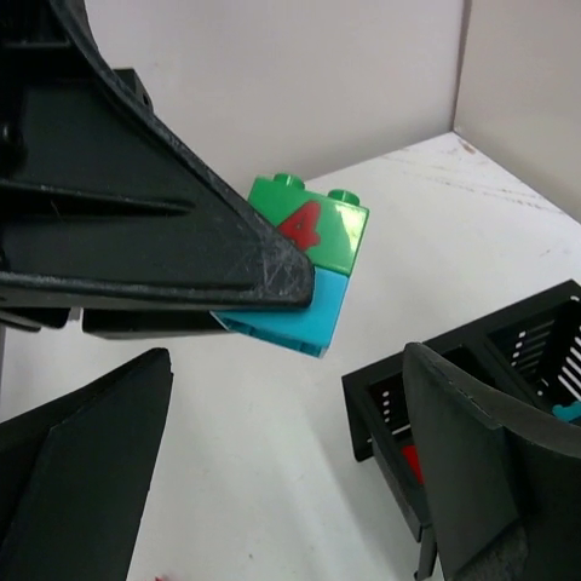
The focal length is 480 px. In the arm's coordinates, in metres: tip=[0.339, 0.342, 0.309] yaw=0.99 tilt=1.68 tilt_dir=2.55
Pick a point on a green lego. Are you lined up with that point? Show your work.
Green lego: at (327, 224)
Where the gripper would land if lowered vertically: (286, 355)
Gap right in the image ≈ 0.017 m
Gap up in the image ≈ 0.007 m
Image right, in the arm's axes = (cos(yaw), sin(yaw)) = (cos(0.99), sin(0.99)) = (0.549, 0.836)
Image up, in the arm's axes = (-sin(yaw), cos(yaw)) = (-0.836, 0.549)
Move = gap right × image right + gap up × image up = 0.017 × (0.549, 0.836) + 0.007 × (-0.836, 0.549) = (0.003, 0.018) m
Goal = tip + move = (0.339, 0.342) + (0.003, 0.018) = (0.342, 0.360) m
Distance to move = √(0.003² + 0.018²) = 0.018 m
Lined up (within 0.02 m)? 0.018 < 0.02, so yes
